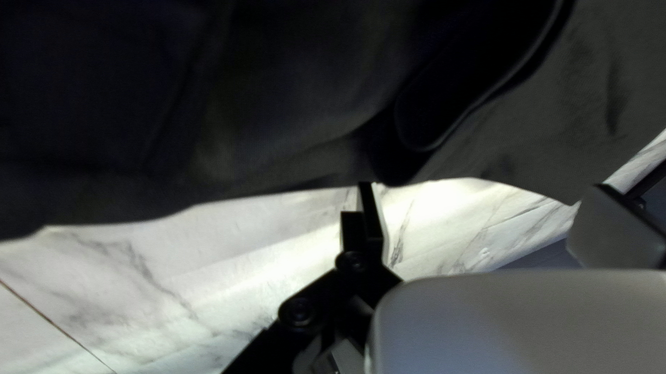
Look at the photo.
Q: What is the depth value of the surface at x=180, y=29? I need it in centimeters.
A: 6.6 cm
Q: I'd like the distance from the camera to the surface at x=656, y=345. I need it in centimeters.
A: 6.2 cm
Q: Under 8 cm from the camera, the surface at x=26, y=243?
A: nope
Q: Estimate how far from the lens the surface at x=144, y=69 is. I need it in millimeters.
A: 70 mm
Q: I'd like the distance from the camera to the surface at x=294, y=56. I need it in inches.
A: 4.0 in
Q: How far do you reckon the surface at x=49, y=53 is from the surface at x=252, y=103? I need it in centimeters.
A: 4.7 cm
